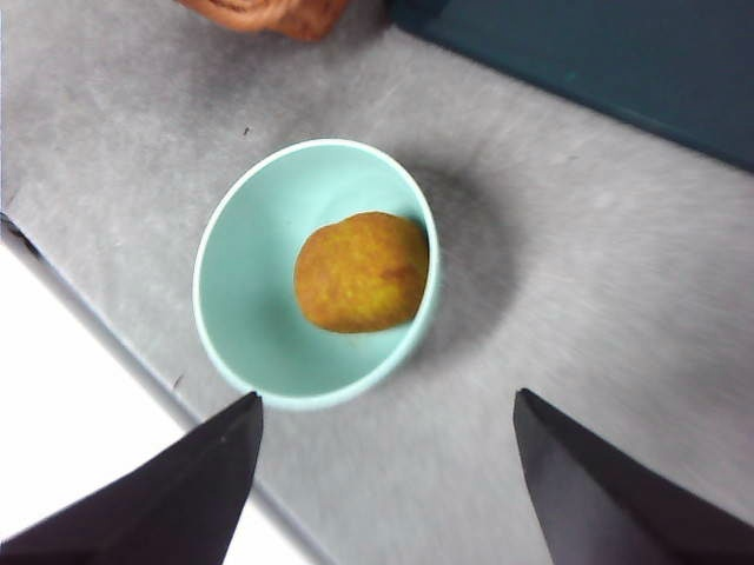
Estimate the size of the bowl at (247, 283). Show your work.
Physical size ≈ 12.1 cm
Edges: (316, 140), (316, 407)
Size in pixels = 407 - 140 = 267 px
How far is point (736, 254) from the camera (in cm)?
22.3
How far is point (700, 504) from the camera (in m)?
0.075
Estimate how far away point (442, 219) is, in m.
0.275
